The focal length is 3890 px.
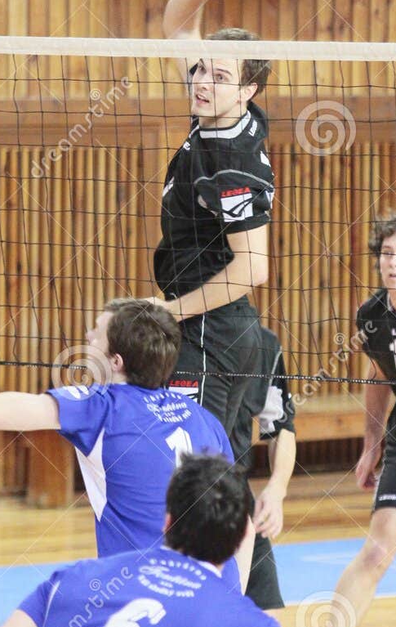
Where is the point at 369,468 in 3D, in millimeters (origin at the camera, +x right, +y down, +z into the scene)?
(711, 644, 16148)

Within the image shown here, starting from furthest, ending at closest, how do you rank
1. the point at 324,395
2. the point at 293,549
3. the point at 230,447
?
the point at 324,395 > the point at 293,549 > the point at 230,447

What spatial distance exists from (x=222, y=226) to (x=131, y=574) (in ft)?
17.0

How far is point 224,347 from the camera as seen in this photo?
540 inches

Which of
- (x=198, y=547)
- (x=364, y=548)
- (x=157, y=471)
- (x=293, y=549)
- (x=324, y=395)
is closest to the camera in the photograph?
(x=198, y=547)

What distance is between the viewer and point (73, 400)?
34.5 feet

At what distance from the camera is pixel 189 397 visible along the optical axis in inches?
450

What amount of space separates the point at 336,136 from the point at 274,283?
1246mm

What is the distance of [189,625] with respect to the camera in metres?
8.11

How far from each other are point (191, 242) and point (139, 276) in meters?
12.5

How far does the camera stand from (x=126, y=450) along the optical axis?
1061 centimetres

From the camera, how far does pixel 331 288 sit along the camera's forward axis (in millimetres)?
27373

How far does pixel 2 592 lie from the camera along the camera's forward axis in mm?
20206

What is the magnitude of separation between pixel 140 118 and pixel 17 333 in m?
1.63

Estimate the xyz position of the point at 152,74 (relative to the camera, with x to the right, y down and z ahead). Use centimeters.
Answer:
(-31, -160, 2602)

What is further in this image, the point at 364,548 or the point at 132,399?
the point at 364,548

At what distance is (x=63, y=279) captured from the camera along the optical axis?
25594 millimetres

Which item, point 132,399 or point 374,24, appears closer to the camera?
point 132,399

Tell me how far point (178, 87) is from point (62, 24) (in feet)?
4.64

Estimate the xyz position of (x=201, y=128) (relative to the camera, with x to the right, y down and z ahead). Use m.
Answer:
(0.01, -0.65, 13.65)

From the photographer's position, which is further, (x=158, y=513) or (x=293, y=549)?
(x=293, y=549)

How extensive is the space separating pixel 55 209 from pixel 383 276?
9926 millimetres

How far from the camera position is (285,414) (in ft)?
49.5
